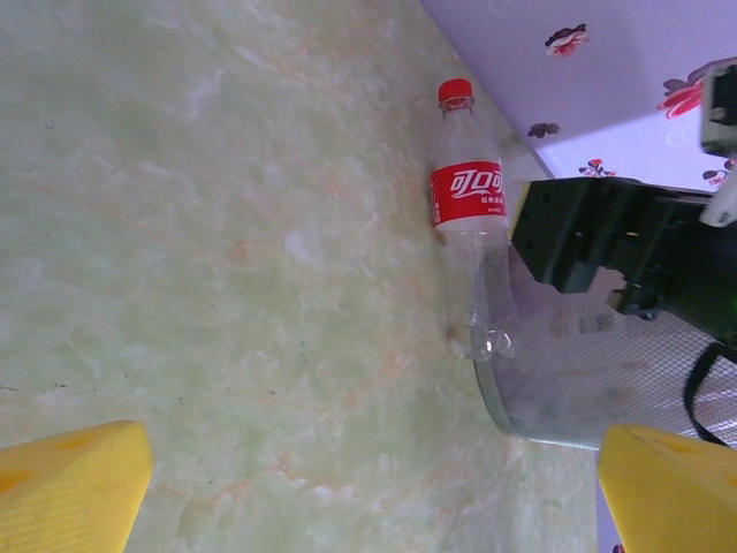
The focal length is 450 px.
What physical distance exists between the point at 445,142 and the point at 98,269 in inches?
11.58

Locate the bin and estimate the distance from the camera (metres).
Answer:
(587,369), 0.371 metres

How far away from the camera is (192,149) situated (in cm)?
23.4

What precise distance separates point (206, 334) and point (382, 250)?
0.16m

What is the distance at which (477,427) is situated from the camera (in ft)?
1.38

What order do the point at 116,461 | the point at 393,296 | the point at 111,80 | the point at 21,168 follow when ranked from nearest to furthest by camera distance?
the point at 116,461 < the point at 21,168 < the point at 111,80 < the point at 393,296

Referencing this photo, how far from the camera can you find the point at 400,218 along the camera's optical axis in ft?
1.21

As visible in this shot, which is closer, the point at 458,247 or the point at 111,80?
the point at 111,80

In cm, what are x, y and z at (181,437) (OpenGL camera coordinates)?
(-8.7, -7.5, -21.0)

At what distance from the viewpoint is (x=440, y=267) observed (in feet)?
1.34

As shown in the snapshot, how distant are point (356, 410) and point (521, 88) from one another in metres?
0.46

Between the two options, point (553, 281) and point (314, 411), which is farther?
point (314, 411)

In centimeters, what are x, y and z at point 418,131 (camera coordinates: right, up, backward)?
(4.5, 13.1, -41.0)

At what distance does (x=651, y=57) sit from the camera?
501 millimetres

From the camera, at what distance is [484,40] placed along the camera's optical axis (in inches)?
19.73

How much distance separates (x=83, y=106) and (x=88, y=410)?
0.426 ft

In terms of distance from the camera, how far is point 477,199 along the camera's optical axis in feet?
1.21

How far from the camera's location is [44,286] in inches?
6.94
